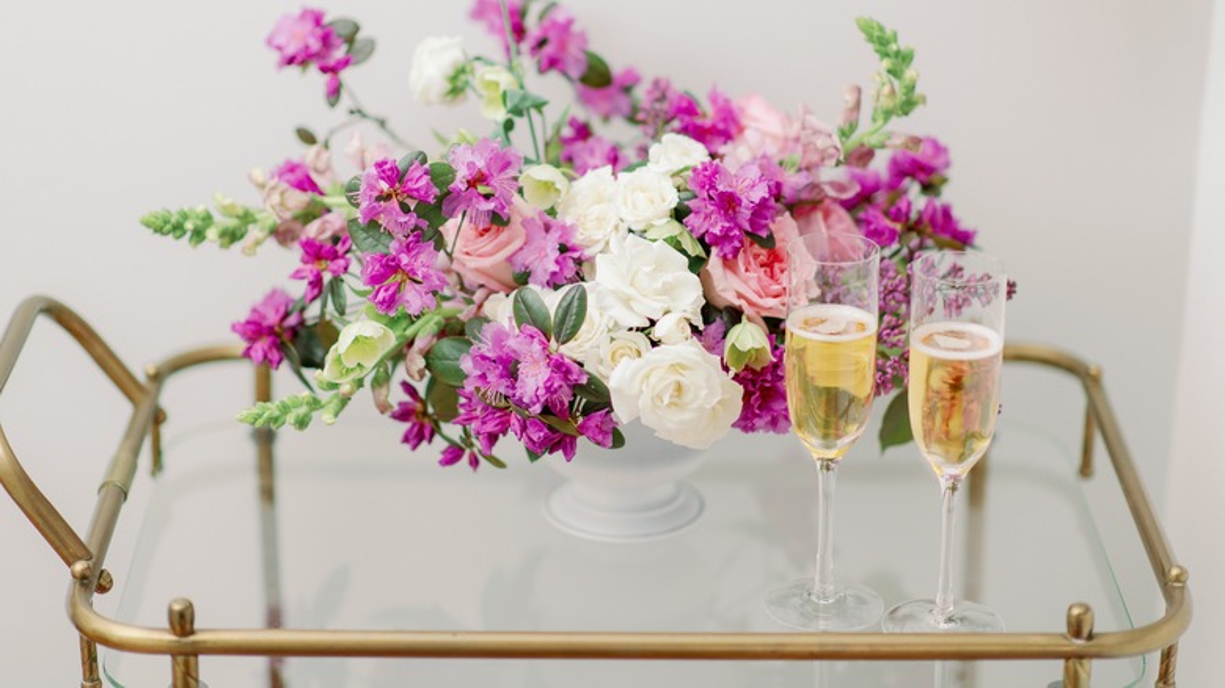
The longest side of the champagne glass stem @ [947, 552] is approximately 0.1 m.
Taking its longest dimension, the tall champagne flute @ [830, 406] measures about 0.2 m.
